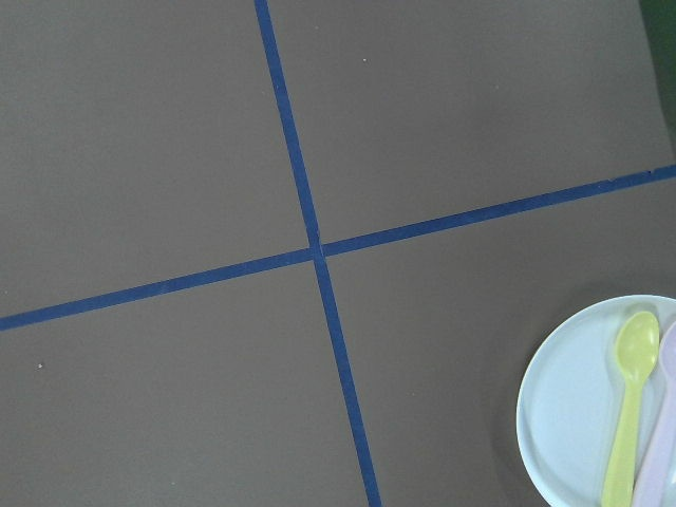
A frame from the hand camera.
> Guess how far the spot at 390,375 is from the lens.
0.387 m
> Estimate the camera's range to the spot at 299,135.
0.383 m
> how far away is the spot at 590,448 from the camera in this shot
0.385 m
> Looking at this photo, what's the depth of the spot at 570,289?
0.385 m
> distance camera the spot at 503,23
0.380 m
